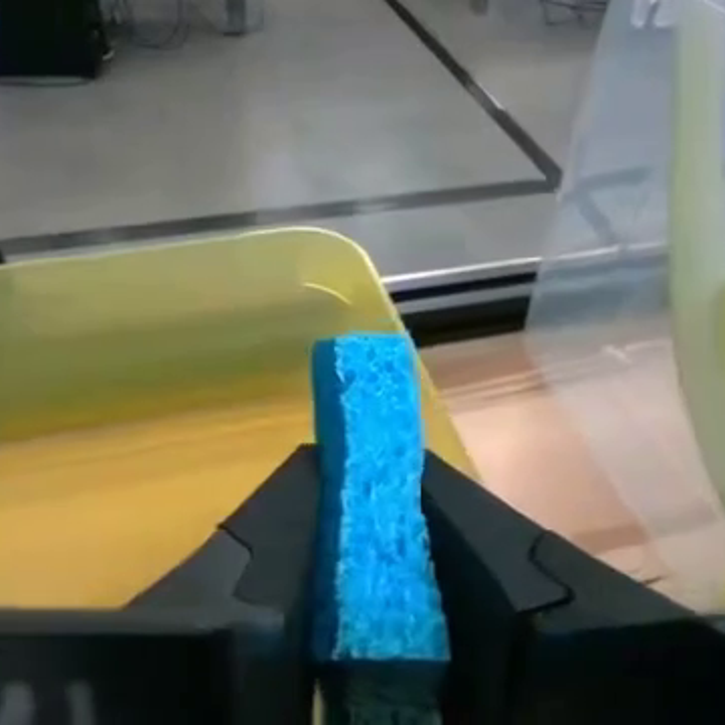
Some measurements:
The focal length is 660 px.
Depth of the blue sponge at x=377, y=502 from the viewer in cm? Format: JSON
Answer:
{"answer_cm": 8}
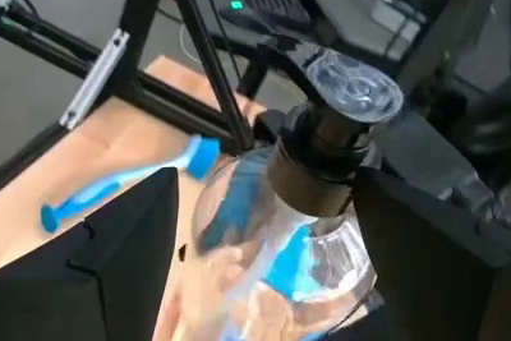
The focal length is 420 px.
Depth of the black collar at x=321, y=169 from the viewer in cm? Format: JSON
Answer:
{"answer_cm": 11}
